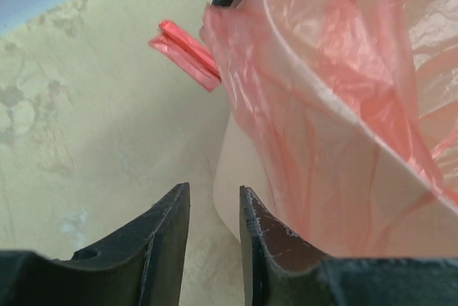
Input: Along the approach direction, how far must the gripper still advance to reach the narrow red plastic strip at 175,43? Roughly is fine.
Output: 31 cm
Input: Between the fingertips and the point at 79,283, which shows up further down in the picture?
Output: the point at 79,283
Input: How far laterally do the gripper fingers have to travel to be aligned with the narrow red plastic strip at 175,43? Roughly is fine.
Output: left 7 cm
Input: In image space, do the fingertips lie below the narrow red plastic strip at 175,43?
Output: yes
